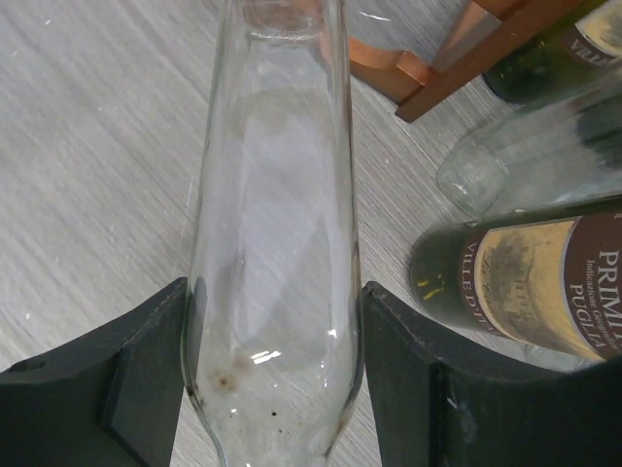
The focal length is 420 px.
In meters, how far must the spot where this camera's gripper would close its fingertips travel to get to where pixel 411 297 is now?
0.19

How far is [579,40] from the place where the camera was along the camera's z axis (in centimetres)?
26.7

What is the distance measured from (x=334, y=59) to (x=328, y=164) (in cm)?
4.9

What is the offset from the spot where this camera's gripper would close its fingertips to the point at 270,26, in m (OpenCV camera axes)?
(-0.003, -0.101, 0.017)

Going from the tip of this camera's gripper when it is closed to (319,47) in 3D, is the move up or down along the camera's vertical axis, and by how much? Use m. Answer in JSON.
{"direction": "up", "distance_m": 0.092}

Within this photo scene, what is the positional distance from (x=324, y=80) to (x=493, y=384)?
130 millimetres

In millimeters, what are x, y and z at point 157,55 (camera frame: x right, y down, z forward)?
(-107, -124, 286)

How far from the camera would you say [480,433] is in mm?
61

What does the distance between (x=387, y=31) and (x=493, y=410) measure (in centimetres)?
32.9

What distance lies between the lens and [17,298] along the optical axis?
0.826ft

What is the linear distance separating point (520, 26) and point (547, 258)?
111 mm

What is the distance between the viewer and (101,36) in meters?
0.28

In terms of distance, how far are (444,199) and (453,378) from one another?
277 mm

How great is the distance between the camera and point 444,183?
33.0cm

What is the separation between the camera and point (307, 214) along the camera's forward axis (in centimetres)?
13.6

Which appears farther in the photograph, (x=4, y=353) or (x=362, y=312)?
(x=4, y=353)

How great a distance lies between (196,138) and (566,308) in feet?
0.77

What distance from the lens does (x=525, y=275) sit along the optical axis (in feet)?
0.65

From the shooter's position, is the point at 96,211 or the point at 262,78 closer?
the point at 262,78

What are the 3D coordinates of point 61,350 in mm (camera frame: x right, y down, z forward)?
(-51, 24, 81)

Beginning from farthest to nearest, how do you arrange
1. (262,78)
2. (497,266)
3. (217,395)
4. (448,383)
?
1. (497,266)
2. (262,78)
3. (217,395)
4. (448,383)

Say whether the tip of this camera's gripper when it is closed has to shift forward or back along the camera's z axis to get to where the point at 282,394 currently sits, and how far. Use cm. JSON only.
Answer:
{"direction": "back", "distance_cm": 3.0}

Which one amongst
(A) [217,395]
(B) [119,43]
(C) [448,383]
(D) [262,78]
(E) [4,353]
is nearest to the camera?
(C) [448,383]

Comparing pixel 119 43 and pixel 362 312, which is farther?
pixel 119 43

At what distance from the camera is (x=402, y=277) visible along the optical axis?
1.037 ft

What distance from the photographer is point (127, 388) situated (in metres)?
0.08

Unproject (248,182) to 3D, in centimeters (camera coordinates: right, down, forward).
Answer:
(-2.2, -1.7, 14.3)
